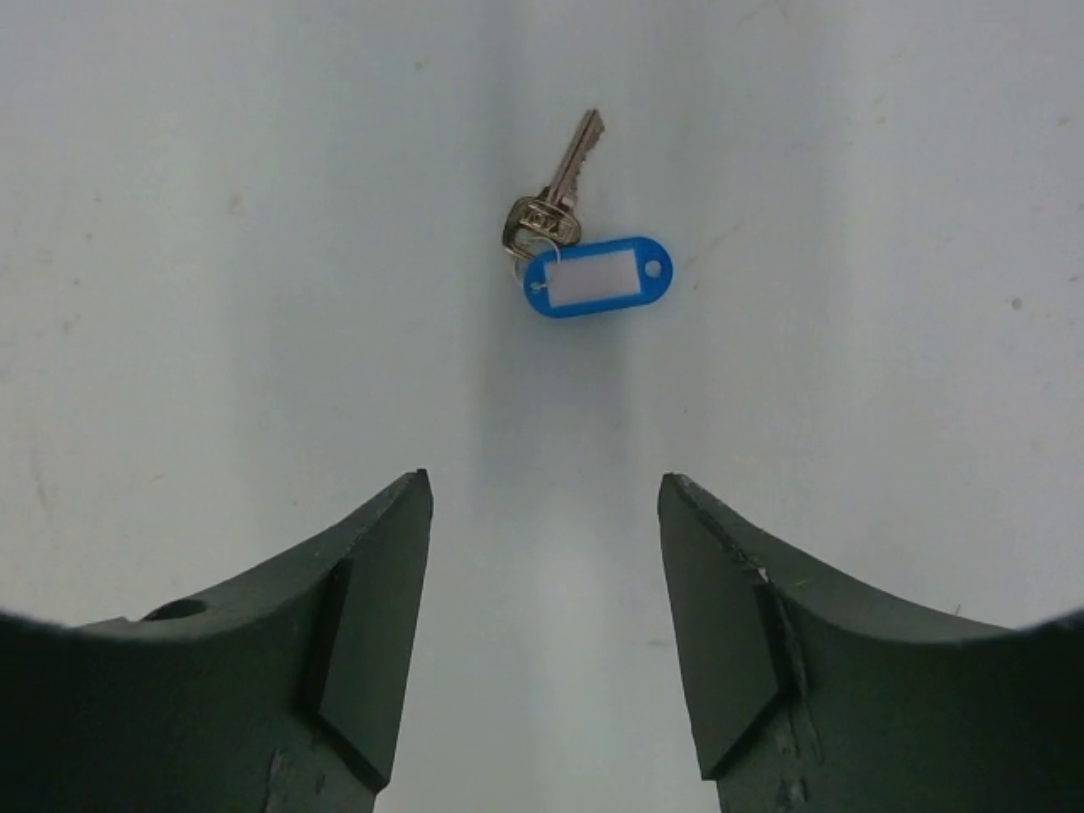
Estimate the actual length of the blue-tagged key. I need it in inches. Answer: 1.9 inches, roughly.
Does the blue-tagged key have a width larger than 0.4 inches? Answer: yes
